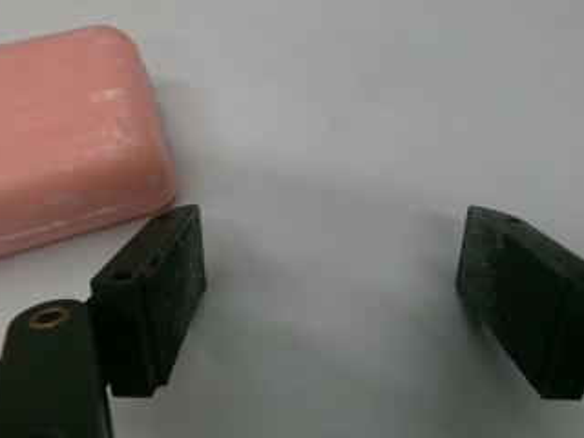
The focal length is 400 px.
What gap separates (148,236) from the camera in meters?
0.077

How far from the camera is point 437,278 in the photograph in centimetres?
10.9

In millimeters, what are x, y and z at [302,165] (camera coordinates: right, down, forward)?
(3, -17, 125)

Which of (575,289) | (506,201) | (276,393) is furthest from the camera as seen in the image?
(506,201)

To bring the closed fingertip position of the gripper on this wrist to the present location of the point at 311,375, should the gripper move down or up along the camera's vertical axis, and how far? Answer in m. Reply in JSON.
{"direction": "down", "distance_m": 0.032}

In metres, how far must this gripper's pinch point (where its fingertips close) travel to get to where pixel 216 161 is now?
0.044

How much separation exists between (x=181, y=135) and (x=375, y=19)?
92 mm

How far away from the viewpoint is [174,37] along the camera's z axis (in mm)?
151

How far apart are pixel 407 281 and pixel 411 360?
0.068ft

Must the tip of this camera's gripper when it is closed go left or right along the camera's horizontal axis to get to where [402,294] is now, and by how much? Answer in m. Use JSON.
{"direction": "right", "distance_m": 0.019}

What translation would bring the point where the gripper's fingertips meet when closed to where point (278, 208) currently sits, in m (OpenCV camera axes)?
(-0.015, -0.009, 0.006)

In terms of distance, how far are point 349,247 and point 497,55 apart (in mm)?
101

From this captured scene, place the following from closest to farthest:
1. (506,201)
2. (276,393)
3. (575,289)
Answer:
1. (575,289)
2. (276,393)
3. (506,201)

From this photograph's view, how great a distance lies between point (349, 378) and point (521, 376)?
0.141 feet

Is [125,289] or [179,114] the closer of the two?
[125,289]

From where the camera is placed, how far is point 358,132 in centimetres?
13.1

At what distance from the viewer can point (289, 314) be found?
104 millimetres

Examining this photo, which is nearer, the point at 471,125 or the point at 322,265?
the point at 322,265

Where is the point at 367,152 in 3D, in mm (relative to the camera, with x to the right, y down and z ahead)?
(24, -21, 128)

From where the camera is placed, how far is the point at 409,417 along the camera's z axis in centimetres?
9.3

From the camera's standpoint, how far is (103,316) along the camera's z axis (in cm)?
6.2

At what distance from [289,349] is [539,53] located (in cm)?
14.5

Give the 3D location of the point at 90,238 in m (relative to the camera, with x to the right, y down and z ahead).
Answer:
(-0.057, 0.005, 0.112)

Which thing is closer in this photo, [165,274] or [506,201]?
[165,274]

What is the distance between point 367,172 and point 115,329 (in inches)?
3.40

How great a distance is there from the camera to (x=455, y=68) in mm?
146

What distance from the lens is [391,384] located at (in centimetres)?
9.6
